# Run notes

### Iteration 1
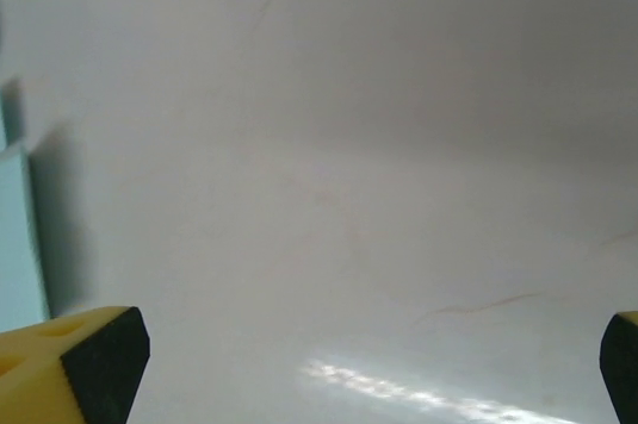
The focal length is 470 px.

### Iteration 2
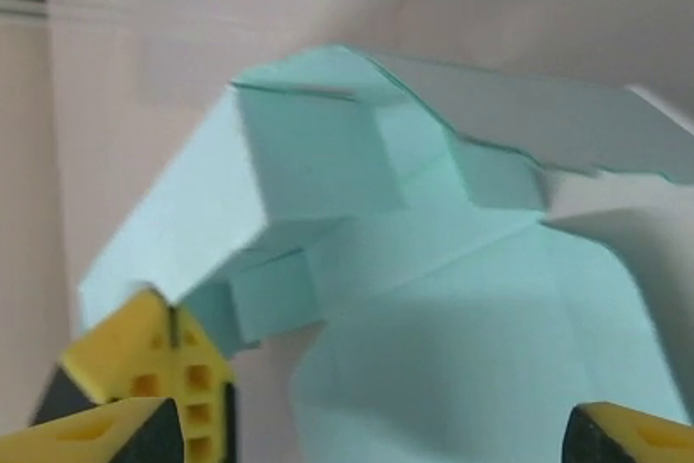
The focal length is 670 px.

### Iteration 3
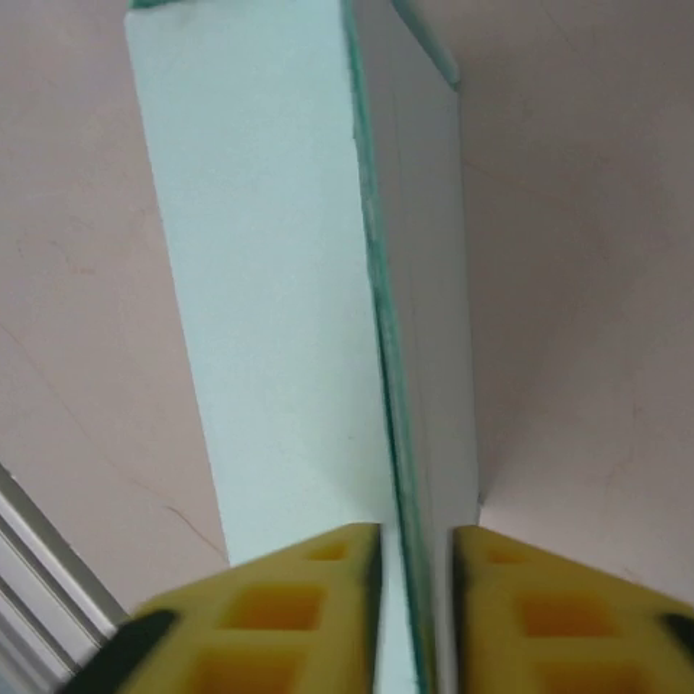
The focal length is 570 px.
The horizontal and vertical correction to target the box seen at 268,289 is 0.024 m left and 0.040 m up.
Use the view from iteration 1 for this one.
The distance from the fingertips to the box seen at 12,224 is 0.266 m.
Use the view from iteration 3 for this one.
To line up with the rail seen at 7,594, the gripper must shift left.
